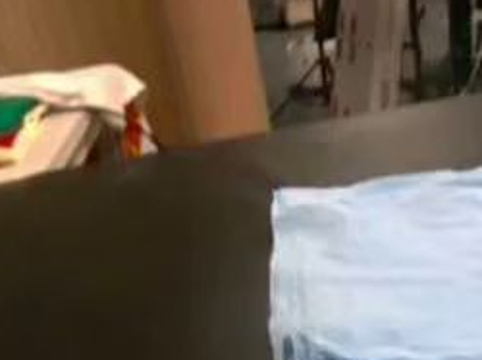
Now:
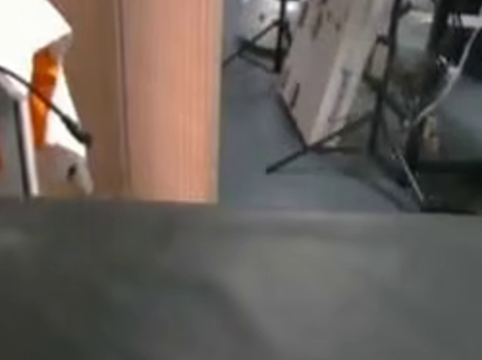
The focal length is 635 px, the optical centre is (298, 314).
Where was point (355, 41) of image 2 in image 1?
[385, 53]
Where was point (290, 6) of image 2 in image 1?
[327, 45]
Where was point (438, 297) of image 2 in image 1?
[386, 142]
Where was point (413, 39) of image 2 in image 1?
[440, 38]
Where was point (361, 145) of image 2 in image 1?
hidden
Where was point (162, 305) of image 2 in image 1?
[222, 177]
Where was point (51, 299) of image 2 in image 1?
[161, 187]
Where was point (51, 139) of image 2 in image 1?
hidden
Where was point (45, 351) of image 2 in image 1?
[162, 204]
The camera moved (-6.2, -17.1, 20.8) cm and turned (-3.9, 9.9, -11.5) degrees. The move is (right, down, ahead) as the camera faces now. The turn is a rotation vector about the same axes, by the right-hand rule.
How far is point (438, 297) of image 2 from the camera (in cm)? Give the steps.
In image 1: (386, 142)
Lens distortion: small
Corrected for the turn = (386, 142) rotated by (3.9, -9.9, 11.5) degrees = (314, 108)
Parallax in y = 108 - 297 = -189 px
Pixels from centre = 108 - 314 = -206 px
Depth = (focal length * move down - pixels from centre * move ahead) / parallax = (635 * (-17.1) - (-206) * 20.8) / (-189) = (-10858.5 - (-4284.8)) / (-189) = -6573.7 / (-189) = 34.8 cm
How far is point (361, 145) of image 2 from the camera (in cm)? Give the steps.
In image 1: hidden, so can't triangulate
Depth ~ 236.2 cm
